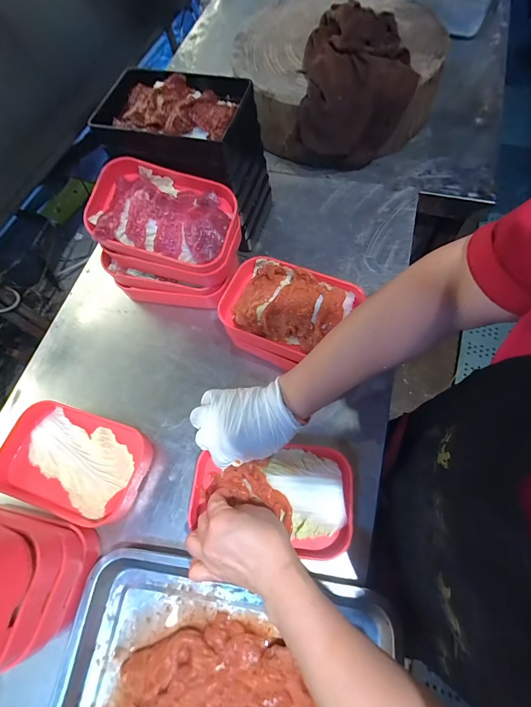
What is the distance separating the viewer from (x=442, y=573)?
240 millimetres

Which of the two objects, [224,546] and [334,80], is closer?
[224,546]

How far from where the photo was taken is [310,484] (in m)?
0.397

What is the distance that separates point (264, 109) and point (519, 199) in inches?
60.21

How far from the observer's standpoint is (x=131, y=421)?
49.3 centimetres

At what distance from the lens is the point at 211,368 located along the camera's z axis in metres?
0.512

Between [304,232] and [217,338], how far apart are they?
243mm

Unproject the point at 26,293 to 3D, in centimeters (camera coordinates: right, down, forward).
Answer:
(-86.9, -21.9, 128.8)

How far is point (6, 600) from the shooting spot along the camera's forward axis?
0.972 feet

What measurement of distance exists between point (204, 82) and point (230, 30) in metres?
0.576

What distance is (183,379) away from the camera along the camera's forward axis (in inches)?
20.10

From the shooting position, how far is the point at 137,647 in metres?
0.374

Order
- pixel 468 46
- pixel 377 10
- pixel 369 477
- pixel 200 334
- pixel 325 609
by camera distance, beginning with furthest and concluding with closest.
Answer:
pixel 468 46
pixel 377 10
pixel 200 334
pixel 369 477
pixel 325 609

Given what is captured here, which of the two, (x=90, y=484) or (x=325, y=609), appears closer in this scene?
(x=325, y=609)

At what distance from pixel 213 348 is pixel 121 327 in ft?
0.518

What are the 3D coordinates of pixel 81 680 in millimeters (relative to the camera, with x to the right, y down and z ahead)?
(-195, 349, 366)

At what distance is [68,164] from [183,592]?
1.661 m

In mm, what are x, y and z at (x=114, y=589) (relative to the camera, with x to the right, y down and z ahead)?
(-174, 273, 396)

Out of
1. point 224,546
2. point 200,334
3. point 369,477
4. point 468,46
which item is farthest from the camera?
point 468,46

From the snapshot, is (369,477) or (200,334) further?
(200,334)

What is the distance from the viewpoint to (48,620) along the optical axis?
0.348m

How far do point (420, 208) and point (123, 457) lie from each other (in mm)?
655

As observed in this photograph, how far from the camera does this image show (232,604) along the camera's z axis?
0.383m
